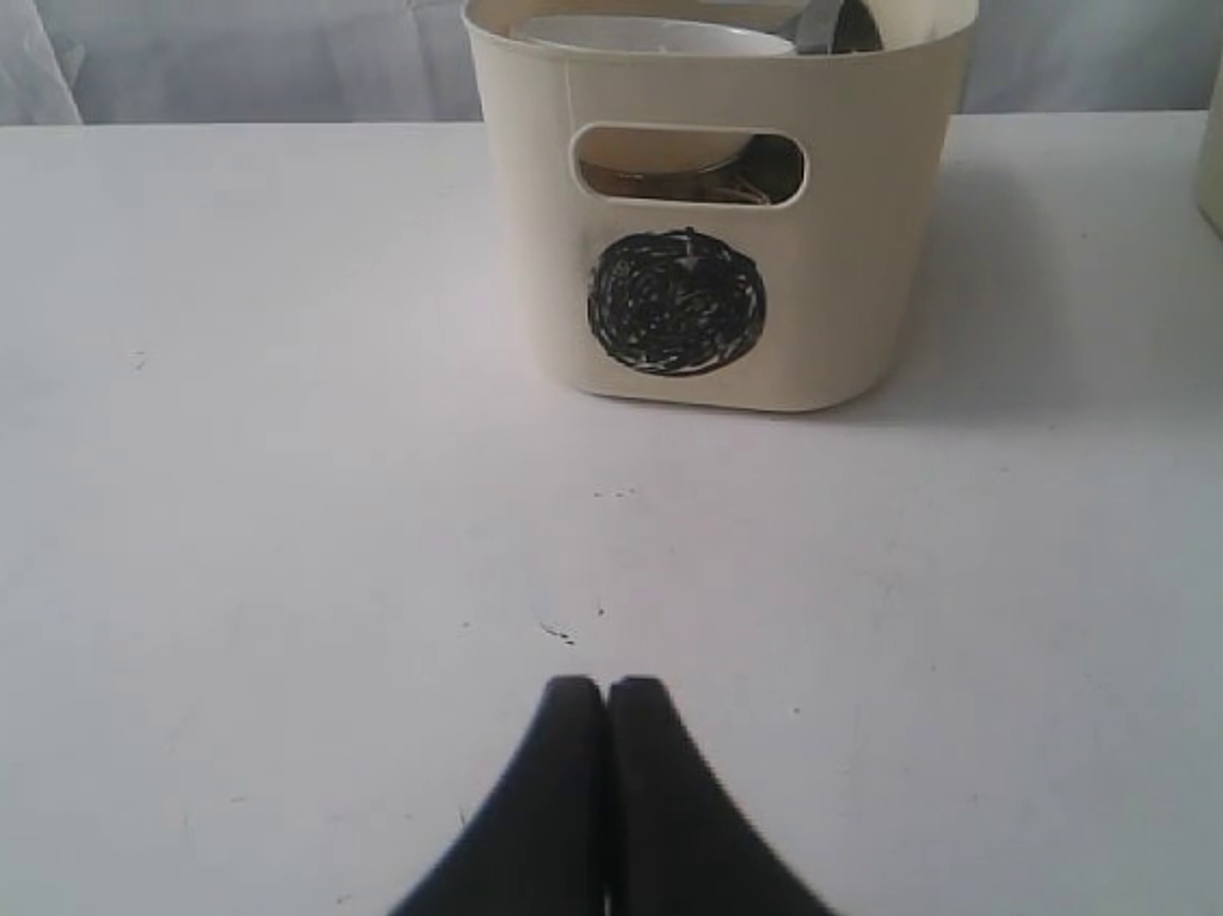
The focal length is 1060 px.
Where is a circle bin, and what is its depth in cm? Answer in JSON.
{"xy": [759, 307], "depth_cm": 38.5}
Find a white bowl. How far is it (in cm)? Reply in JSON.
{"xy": [649, 152], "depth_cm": 37.8}
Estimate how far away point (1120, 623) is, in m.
0.329
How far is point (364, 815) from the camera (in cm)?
28.6
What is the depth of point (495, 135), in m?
0.374
